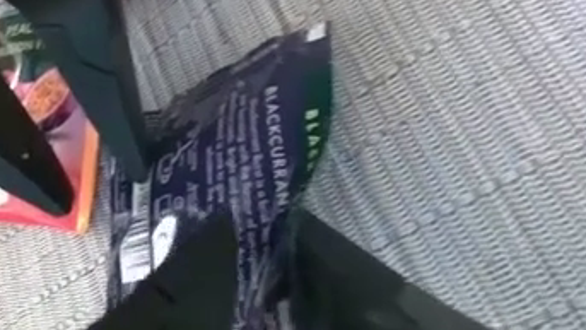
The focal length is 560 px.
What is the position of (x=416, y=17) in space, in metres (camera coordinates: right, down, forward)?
(0.026, -0.032, 0.123)

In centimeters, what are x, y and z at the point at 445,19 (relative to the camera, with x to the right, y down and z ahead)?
(3.1, -3.0, 12.1)

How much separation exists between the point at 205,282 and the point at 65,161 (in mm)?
94

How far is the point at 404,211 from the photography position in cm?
12.0

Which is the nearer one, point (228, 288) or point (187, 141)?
point (228, 288)

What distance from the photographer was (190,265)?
7.8cm

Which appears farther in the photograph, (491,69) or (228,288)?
(491,69)

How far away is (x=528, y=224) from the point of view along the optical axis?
11.0 cm

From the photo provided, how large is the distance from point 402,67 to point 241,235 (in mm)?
50

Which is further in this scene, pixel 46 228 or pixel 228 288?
pixel 46 228

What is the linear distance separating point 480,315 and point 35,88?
12.6 cm

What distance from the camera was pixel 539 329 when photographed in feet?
0.352

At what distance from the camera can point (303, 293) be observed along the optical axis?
9.1 centimetres

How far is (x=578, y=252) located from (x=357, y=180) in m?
0.042

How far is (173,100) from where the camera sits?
0.475 ft

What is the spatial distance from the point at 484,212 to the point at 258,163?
4.4 centimetres

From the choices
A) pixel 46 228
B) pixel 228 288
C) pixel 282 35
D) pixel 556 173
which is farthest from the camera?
pixel 46 228

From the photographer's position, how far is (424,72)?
4.77 inches

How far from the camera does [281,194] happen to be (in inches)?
4.19

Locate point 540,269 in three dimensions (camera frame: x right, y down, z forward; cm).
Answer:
(4.4, 1.9, 10.9)

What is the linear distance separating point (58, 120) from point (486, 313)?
0.378 ft

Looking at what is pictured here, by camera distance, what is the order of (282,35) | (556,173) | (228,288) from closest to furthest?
(228,288), (556,173), (282,35)

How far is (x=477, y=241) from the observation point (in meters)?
0.113
